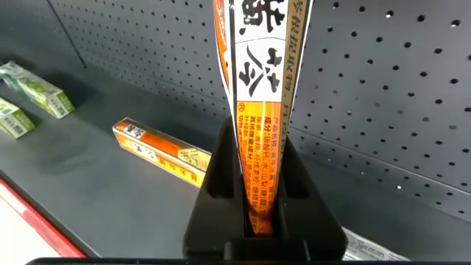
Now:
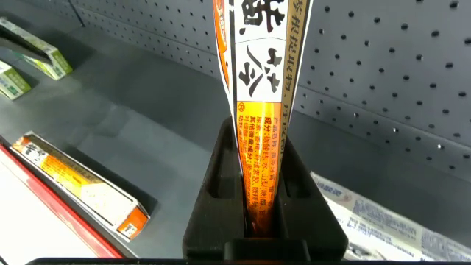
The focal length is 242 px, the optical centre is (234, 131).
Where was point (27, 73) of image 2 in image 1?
[33, 113]
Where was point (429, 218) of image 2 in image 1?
[400, 243]
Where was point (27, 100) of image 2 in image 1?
[30, 138]
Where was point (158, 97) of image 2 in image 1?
hidden
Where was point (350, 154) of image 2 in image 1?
[330, 185]
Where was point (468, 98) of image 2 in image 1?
[419, 137]
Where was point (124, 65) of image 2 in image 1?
[122, 103]
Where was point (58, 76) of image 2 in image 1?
[61, 115]
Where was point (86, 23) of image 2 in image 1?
[88, 64]
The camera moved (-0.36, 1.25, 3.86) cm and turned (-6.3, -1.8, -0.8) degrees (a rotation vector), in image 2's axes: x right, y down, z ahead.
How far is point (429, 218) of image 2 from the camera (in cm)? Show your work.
In image 1: (400, 243)
Lens distortion: small
Without the rotation = (400, 243) rotated by (6.3, 1.8, 0.8) degrees = (402, 216)
Parallax in x = 402 - 429 = -27 px
Pixels from centre = 402 - 234 = 168 px
Depth = (focal length * move right - pixels from centre * move ahead) / parallax = (242 * (-0.36) - 168 * 3.86) / (-27) = (-87.12 - 648.48) / (-27) = -735.6 / (-27) = 27.2 cm
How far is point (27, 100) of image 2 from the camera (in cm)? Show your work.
In image 1: (30, 138)
Lens distortion: small
Without the rotation = (30, 138) rotated by (6.3, 1.8, 0.8) degrees = (42, 109)
Parallax in x = 42 - 27 = 15 px
Pixels from centre = 42 - 234 = -192 px
Depth = (focal length * move right - pixels from centre * move ahead) / parallax = (242 * (-0.36) - (-192) * 3.86) / 15 = (-87.12 - (-741.12)) / 15 = 654 / 15 = 43.6 cm
